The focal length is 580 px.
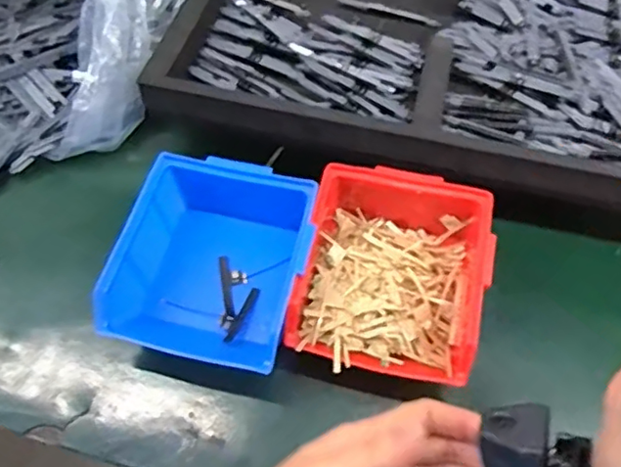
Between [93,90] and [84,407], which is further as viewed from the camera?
[93,90]

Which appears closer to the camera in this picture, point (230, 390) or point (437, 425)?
point (437, 425)

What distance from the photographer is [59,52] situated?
50.4 centimetres

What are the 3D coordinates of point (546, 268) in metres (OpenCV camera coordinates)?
(0.234, 0.035, 0.577)

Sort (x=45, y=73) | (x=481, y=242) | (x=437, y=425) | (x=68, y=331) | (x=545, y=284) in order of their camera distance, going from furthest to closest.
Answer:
(x=545, y=284), (x=45, y=73), (x=68, y=331), (x=481, y=242), (x=437, y=425)

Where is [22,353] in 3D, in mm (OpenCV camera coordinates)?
(-207, 86, 422)

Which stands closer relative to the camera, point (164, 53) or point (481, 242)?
point (481, 242)

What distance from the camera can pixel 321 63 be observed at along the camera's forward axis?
464 millimetres

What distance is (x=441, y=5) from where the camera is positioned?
54.6cm

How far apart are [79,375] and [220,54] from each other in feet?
0.889

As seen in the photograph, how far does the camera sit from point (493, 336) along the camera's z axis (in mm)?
600

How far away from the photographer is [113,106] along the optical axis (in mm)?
478

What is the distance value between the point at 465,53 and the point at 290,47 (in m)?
0.143

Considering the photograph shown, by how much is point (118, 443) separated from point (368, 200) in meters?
0.252

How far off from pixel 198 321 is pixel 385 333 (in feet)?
0.447

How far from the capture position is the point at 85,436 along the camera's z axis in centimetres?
39.5

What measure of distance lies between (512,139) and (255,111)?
192 mm

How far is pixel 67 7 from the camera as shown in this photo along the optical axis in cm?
50.7

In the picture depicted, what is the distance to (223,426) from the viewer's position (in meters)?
0.399

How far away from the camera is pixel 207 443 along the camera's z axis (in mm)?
394

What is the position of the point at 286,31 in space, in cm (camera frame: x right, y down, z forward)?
(-2.1, -17.1, 49.4)

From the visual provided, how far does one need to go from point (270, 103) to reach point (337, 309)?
16.2 centimetres

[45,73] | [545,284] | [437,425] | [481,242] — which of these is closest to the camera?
[437,425]
